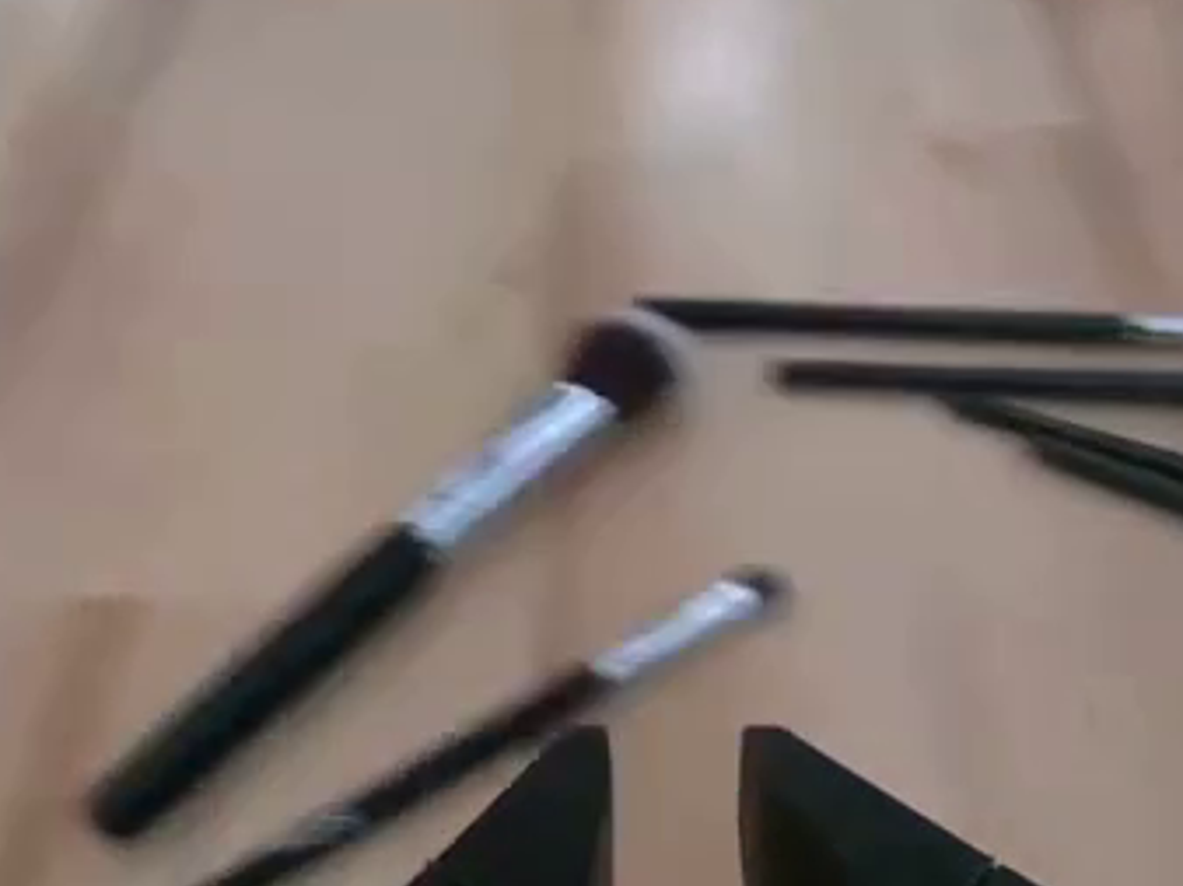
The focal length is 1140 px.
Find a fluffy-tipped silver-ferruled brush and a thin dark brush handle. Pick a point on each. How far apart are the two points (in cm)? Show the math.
Fluffy-tipped silver-ferruled brush: pixel (631, 348), depth ≈ 21.6 cm
Thin dark brush handle: pixel (267, 681), depth ≈ 18.1 cm
Gap in the image plane ≈ 8.5 cm
Depth gap = 21.6 - 18.1 = 3.5 cm
Straight-line distance = √(gap in the image plane² + depth gap²) = √(8.5² + 3.5²) = 9.2 cm
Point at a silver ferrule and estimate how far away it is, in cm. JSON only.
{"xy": [484, 485], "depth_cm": 20.4}
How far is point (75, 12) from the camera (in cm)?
32.2
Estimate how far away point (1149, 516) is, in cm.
20.8
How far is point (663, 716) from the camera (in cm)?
18.3
